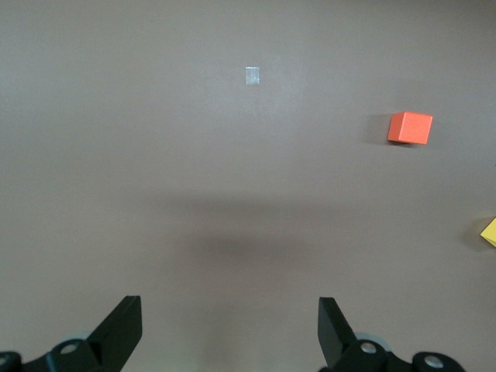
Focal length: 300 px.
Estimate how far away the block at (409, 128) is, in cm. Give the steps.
Real size ≈ 5.0 cm
Edges: (407, 142), (412, 113)
Size in the image = √((412 - 407)² + (142 - 113)²) = 29 px
Distance from the camera = focal length · real size / size in the image = 300 · 5.0 / 29 = 51.7 cm
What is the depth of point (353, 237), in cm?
58.7
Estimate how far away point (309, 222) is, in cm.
58.4
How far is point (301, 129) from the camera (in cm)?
55.5
